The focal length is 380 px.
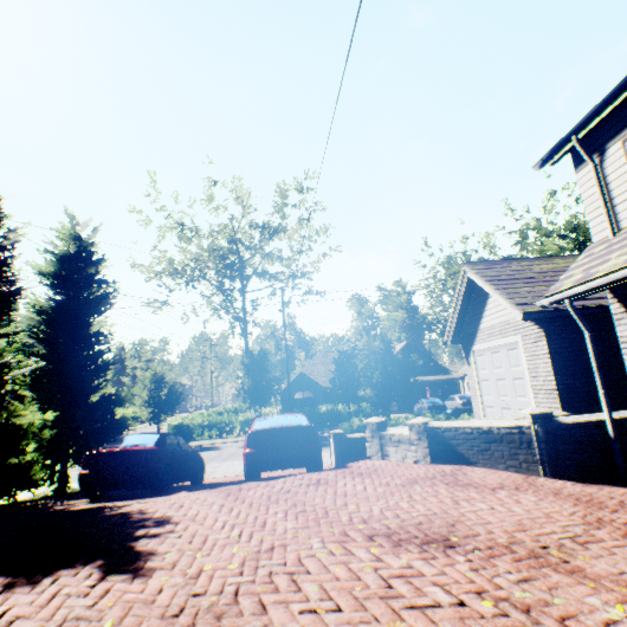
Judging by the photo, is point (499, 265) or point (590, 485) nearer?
point (590, 485)

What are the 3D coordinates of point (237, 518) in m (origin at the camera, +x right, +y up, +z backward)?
(-1.14, -3.06, -5.77)

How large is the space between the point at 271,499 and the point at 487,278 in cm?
925

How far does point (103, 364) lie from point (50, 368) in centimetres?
221

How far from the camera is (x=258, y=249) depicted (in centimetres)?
3407

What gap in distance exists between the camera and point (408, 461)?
8464mm

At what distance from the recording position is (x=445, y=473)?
709 cm

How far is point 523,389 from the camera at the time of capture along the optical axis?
11356mm

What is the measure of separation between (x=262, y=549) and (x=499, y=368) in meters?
10.6

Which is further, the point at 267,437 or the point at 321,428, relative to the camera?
the point at 321,428

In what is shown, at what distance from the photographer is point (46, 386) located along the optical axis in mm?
14961

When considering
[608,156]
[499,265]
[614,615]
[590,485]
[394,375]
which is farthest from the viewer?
[394,375]

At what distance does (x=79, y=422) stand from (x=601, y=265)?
17132 mm

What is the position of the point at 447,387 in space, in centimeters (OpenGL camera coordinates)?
(1554, -853, -4396)

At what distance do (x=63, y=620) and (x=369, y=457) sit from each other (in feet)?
22.6

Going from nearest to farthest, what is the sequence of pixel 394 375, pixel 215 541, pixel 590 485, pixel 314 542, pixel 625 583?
pixel 625 583 < pixel 314 542 < pixel 215 541 < pixel 590 485 < pixel 394 375

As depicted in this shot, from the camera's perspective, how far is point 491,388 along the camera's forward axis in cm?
1327

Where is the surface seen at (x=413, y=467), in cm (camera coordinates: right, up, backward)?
(206, -317, -787)

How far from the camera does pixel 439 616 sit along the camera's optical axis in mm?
3091

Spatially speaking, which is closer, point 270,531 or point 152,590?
point 152,590

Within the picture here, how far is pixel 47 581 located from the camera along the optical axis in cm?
426

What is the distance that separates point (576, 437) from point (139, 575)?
7.25 m

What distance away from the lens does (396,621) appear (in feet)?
10.0
